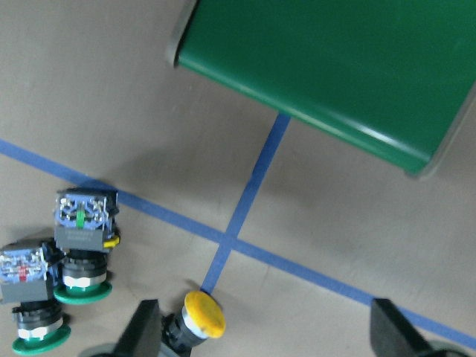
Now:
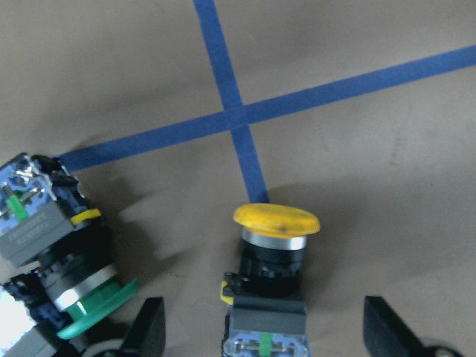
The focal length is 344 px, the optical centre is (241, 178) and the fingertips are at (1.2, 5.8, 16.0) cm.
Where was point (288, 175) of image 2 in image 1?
[231, 288]
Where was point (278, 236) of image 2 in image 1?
[197, 329]
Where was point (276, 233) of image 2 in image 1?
[197, 328]
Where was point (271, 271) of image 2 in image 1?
[182, 339]
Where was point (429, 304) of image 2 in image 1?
out of view
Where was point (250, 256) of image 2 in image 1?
[178, 324]
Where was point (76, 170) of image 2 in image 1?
[121, 203]
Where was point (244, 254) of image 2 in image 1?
[175, 320]
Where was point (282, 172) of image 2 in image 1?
[229, 285]
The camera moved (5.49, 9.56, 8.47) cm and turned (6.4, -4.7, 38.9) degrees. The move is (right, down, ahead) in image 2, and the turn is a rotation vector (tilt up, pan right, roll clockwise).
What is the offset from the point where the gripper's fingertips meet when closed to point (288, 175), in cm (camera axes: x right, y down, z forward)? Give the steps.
In image 1: (231, 288)
Lens distortion: small
With the camera's turn undone = (231, 288) rotated by (-6.4, 4.7, -38.9) degrees = (345, 302)
Disparity in y = 302 - 175 = 127 px
Pixels from centre = 302 - 178 = 124 px
Depth = (focal length · move down - pixels from centre · move ahead) / disparity = (344 · 9.56 - 124 · 8.47) / 127 = (3288.64 - 1050.28) / 127 = 2238.36 / 127 = 17.6 cm
Right of the camera = (x - centre x) · depth / focal length = (288 - 241) · 17.6 / 344 = 2.4 cm
Down from the camera = (y - centre y) · depth / focal length = (175 - 178) · 17.6 / 344 = -0.2 cm
From the fingertips = (right, down, depth) - fingertips = (2.4, -0.2, 17.6) - (1.2, 5.8, 16.0) = (1.2, -6.0, 1.6) cm
If I closed now, would that point be between the fingertips? no
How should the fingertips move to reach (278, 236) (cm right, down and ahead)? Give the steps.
In image 1: (197, 329)
Lens distortion: small
With the camera's turn undone = (197, 329) rotated by (-6.4, 4.7, -38.9) degrees = (346, 360)
Disparity in y = 360 - 236 = 124 px
Pixels from centre = 360 - 178 = 182 px
Depth = (focal length · move down - pixels from centre · move ahead) / disparity = (344 · 9.56 - 182 · 8.47) / 124 = (3288.64 - 1541.54) / 124 = 1747.1 / 124 = 14.1 cm
Right of the camera = (x - centre x) · depth / focal length = (278 - 241) · 14.1 / 344 = 1.5 cm
Down from the camera = (y - centre y) · depth / focal length = (236 - 178) · 14.1 / 344 = 2.4 cm
From the fingertips = (right, down, depth) - fingertips = (1.5, 2.4, 14.1) - (1.2, 5.8, 16.0) = (0.3, -3.4, -1.9) cm
If I closed now, would that point be between the fingertips? no
